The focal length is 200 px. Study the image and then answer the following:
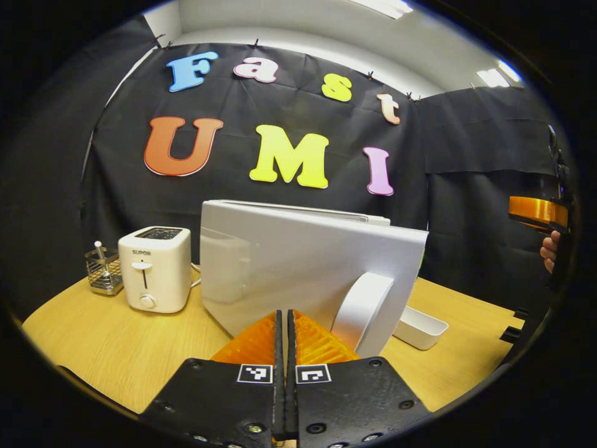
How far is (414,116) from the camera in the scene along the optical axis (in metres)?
1.04

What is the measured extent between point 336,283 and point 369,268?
0.091 feet

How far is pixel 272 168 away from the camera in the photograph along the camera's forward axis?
2.475 feet

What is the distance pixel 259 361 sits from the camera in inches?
3.00

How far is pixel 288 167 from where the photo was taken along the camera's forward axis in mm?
777

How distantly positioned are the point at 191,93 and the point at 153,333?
93.8 centimetres

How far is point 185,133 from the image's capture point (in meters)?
0.60

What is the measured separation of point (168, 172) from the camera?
59.3 centimetres

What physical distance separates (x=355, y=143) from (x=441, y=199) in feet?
2.06

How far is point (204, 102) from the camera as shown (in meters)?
0.61

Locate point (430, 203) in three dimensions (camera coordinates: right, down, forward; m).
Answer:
(0.797, -0.140, 1.003)

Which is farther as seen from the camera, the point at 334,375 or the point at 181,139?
the point at 181,139

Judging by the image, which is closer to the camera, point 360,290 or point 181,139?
point 360,290

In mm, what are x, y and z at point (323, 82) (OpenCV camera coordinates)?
(145, -848, 793)

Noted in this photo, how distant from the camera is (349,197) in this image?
858 millimetres

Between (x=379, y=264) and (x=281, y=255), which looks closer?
(x=379, y=264)

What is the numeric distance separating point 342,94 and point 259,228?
1060 millimetres

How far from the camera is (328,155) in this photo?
2.729ft

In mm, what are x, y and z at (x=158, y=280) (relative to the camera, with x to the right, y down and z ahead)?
(-235, 108, 264)

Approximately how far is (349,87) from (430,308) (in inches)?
48.05

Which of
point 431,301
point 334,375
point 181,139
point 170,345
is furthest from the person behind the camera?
point 181,139

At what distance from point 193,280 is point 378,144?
1052 millimetres

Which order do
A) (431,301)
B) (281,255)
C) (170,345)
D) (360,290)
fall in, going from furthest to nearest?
(431,301)
(170,345)
(281,255)
(360,290)
